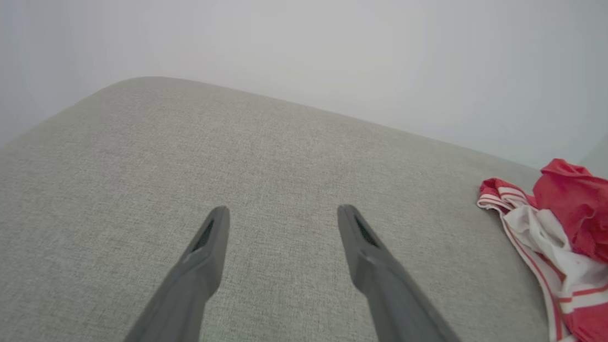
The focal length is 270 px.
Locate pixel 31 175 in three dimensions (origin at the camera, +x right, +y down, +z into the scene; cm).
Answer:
(-23.2, 0.4, 20.6)

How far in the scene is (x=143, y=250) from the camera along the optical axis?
0.178 metres

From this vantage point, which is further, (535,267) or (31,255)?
(535,267)

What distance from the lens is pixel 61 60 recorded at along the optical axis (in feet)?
1.708

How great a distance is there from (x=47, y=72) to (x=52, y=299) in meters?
0.640

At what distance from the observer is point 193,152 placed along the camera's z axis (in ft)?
0.874

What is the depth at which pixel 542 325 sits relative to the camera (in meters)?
0.204

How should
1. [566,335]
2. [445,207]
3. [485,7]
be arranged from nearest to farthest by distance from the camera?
[566,335], [445,207], [485,7]

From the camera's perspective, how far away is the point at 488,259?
23.6cm

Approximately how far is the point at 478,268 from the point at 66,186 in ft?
1.137

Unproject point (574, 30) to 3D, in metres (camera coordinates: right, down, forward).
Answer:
(0.561, -0.292, 0.562)

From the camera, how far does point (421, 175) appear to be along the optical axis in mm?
305

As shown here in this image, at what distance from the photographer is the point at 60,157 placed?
0.749ft

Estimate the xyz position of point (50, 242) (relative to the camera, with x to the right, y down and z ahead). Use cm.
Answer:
(-17.3, 4.9, 16.6)

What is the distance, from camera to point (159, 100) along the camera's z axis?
33.9cm

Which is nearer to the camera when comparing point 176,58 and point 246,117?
point 246,117

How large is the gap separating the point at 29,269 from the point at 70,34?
1.846ft

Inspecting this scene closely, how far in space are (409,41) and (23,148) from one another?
0.628 m

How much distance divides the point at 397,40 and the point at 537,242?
17.74 inches

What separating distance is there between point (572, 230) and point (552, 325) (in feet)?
0.275

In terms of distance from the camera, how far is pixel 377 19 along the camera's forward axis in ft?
1.724

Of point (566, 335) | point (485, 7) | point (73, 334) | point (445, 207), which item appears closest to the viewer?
point (73, 334)

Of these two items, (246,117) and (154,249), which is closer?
(154,249)
